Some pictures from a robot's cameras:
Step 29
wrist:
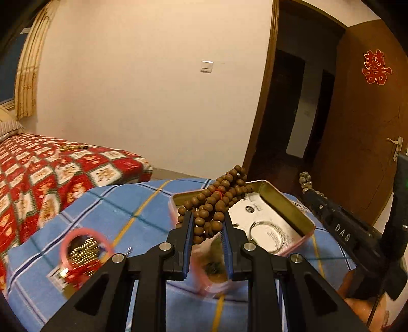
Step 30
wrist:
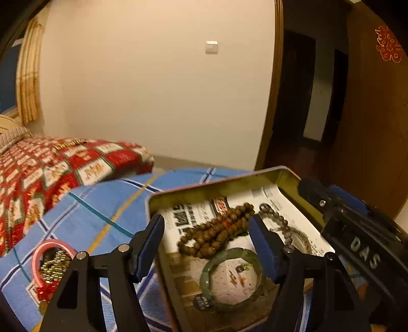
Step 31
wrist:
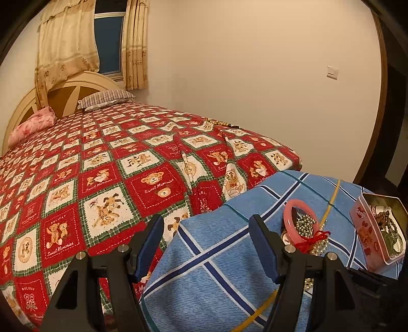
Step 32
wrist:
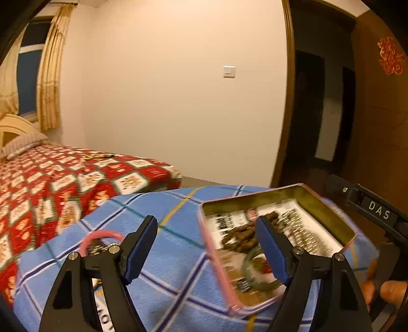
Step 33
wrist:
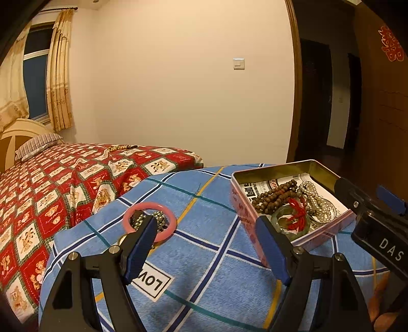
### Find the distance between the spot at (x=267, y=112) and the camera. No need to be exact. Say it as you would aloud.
one hundred eleven centimetres

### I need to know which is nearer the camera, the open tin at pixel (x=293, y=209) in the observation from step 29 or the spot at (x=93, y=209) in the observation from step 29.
the spot at (x=93, y=209) in the observation from step 29

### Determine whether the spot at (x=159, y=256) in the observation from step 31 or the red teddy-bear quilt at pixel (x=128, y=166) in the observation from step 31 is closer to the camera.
the spot at (x=159, y=256) in the observation from step 31

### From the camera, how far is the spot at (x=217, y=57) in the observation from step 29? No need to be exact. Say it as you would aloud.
ninety-five centimetres

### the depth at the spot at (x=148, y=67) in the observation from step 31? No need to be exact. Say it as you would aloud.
one hundred sixty-two centimetres

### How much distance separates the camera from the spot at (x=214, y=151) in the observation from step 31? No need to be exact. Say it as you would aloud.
thirty-six centimetres

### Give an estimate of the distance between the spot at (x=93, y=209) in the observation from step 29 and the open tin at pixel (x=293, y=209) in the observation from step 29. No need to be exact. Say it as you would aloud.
thirty-five centimetres

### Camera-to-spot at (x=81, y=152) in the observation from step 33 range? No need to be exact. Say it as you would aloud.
sixty-three centimetres

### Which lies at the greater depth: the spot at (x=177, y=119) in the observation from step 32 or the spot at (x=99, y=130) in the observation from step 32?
the spot at (x=99, y=130) in the observation from step 32

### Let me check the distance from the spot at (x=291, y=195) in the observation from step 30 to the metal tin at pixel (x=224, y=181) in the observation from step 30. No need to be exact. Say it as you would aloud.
eleven centimetres

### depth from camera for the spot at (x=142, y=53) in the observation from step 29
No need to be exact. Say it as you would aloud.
ninety-six centimetres

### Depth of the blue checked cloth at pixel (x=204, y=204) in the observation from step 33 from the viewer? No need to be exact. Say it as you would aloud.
twenty-five centimetres

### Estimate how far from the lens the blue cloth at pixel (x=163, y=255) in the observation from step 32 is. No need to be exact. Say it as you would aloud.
eighteen centimetres

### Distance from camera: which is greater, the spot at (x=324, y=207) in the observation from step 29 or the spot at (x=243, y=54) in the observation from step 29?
the spot at (x=243, y=54) in the observation from step 29

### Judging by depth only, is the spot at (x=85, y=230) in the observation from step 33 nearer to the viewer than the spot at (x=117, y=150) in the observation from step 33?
yep

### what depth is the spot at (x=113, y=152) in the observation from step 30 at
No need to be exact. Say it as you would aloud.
thirty-eight centimetres

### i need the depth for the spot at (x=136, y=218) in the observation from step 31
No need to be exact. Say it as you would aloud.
twenty centimetres

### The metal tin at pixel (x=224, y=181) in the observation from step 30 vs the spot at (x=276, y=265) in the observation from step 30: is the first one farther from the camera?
yep

